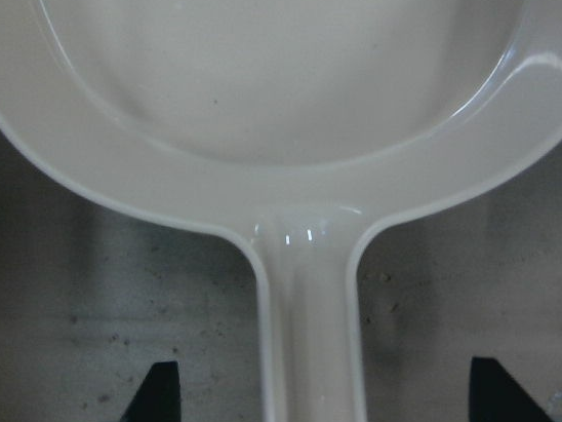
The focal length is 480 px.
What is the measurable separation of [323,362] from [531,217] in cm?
11.0

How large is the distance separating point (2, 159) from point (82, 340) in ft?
0.278

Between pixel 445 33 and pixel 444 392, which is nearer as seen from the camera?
pixel 445 33

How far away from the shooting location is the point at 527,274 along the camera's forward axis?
207mm

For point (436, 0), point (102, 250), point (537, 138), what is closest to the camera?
point (537, 138)

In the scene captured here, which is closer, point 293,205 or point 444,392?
point 293,205

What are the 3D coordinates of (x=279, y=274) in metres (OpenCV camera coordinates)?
(-0.001, 0.027, 0.206)

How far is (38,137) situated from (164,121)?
5.0cm

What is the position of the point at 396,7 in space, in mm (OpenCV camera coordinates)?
(45, -80, 186)

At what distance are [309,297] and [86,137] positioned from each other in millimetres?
112

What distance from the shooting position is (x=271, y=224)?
7.67 inches

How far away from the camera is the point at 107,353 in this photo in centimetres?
21.4

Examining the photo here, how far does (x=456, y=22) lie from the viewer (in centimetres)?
18.6

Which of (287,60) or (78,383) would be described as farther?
(78,383)

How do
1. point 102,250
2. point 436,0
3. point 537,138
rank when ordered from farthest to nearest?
point 102,250 > point 436,0 > point 537,138

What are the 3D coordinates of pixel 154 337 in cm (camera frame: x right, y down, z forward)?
(-5.6, 5.6, 21.2)

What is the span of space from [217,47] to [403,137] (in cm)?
8.3

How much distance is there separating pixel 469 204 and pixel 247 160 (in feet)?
0.313

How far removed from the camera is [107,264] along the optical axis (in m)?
0.206

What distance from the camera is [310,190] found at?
197 mm

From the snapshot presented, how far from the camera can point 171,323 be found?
8.30 inches

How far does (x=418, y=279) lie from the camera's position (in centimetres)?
20.8

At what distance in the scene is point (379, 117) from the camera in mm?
194
